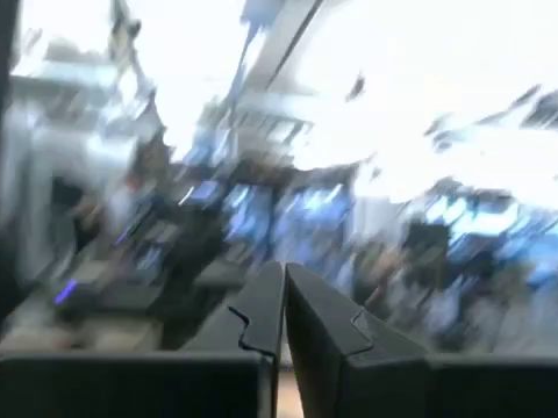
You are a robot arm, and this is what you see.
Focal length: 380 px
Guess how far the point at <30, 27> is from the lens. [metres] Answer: 2.97
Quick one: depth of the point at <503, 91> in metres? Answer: 3.67
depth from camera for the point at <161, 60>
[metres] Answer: 3.39
